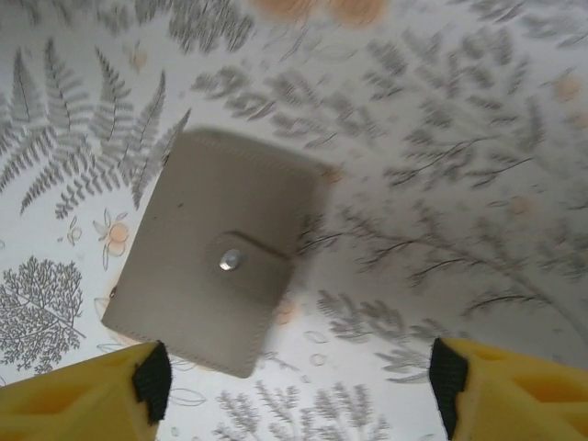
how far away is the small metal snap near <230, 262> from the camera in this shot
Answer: Depth: 0.180 m.
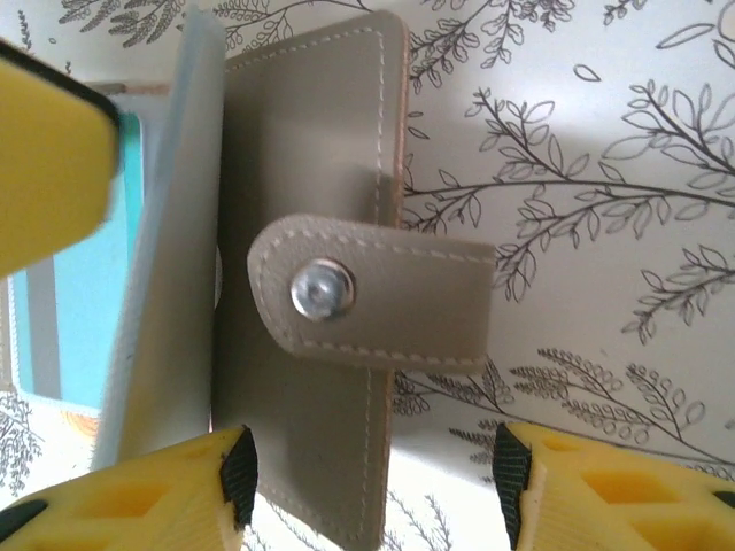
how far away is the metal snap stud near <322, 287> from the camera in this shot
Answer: Depth: 0.067 m.
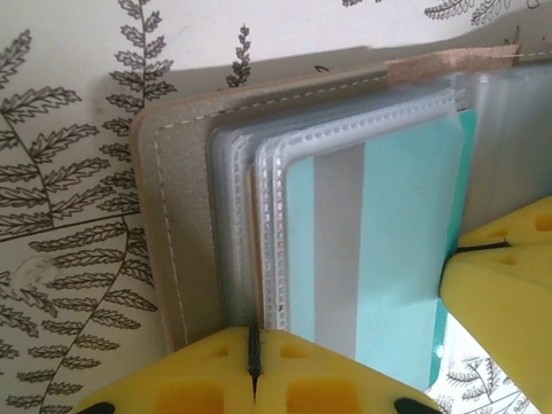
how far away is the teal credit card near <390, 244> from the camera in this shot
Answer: Depth: 0.104 m.
